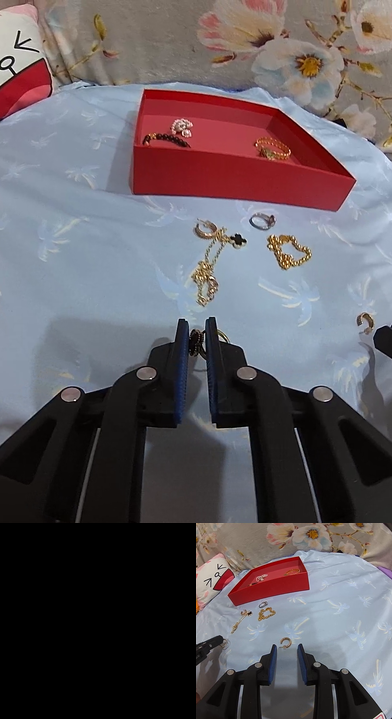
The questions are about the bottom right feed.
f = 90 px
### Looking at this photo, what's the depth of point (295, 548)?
441 mm

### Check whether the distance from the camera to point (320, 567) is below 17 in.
Yep

